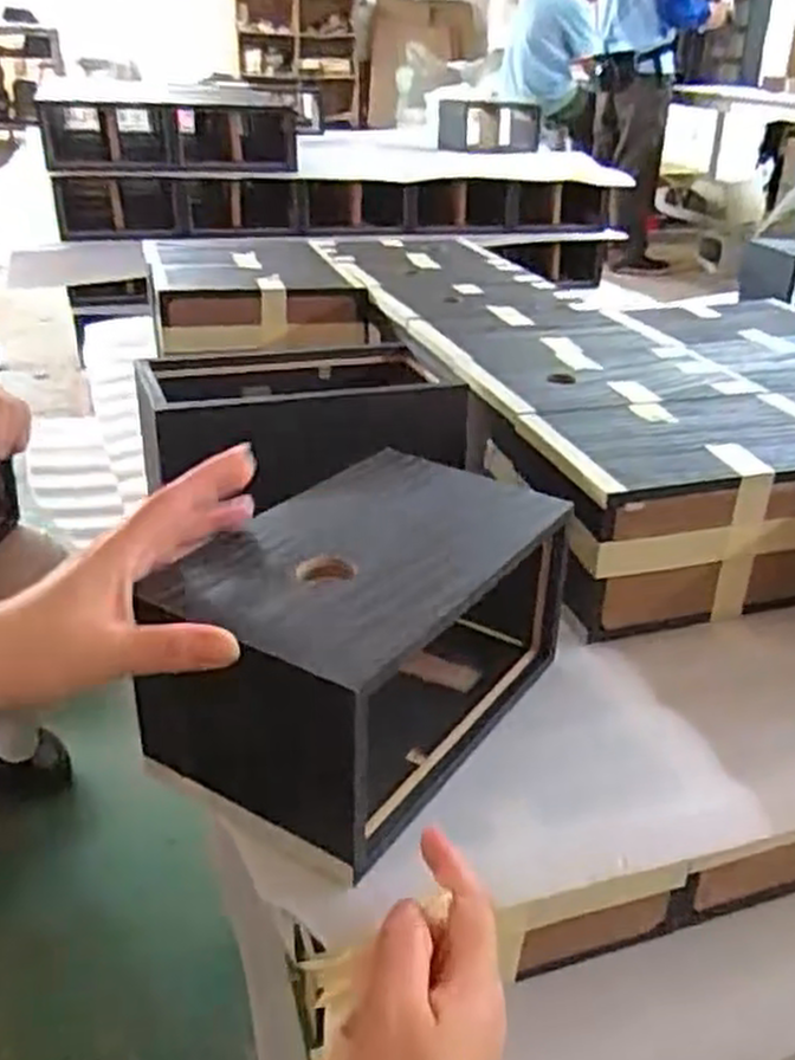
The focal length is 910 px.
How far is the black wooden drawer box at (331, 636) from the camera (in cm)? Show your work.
Opposite edges: (134, 609), (560, 609)
Physical size ≈ 23.0 cm
Size in the image = 560 - 134 = 426 px
Distance from the camera = focal length · physical size / size in the image = 910 · 23.0 / 426 = 49.1 cm
